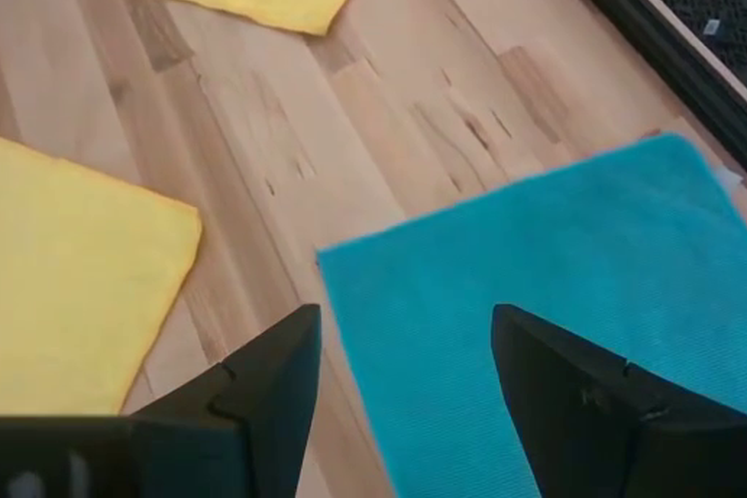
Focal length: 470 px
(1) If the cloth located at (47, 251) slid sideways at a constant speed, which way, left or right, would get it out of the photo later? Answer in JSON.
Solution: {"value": "right"}
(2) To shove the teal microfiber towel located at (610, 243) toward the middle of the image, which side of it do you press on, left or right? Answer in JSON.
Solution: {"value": "right"}
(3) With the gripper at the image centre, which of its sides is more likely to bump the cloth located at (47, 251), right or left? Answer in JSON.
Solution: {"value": "left"}
